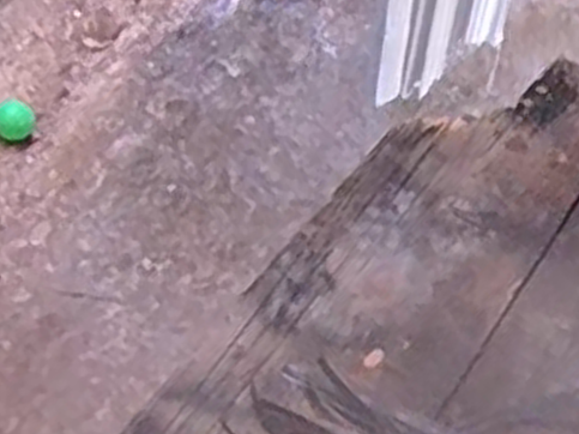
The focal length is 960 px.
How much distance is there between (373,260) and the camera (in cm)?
80.1

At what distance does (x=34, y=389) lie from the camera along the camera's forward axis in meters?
1.315

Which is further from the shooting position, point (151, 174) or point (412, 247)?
point (151, 174)

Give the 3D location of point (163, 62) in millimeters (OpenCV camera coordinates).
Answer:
(-219, -269, 1703)

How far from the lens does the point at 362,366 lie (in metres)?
0.737

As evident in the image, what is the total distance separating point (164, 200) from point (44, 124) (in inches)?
10.10

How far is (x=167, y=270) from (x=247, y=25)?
21.30 inches

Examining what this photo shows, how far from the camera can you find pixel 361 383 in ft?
2.386

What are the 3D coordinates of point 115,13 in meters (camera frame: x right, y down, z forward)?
(-0.316, -0.371, 1.782)

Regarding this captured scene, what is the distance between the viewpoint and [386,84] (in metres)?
1.511

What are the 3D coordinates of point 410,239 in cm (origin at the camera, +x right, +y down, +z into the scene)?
(10.3, 1.9, 81.6)

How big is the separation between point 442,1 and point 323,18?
1.264 ft

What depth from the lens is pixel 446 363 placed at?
73.6cm

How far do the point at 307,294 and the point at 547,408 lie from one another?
8.16 inches

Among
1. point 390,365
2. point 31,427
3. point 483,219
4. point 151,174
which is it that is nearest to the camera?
point 390,365

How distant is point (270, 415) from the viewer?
0.710m

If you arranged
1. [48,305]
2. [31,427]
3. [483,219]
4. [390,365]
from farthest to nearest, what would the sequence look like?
[48,305] > [31,427] > [483,219] > [390,365]

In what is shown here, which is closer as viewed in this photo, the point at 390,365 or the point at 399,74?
the point at 390,365

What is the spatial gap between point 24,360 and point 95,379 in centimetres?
10.1

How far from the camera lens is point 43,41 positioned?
172.2 cm

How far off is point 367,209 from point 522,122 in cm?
18.8

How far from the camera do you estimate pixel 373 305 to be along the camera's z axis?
0.772m

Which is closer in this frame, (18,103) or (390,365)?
(390,365)
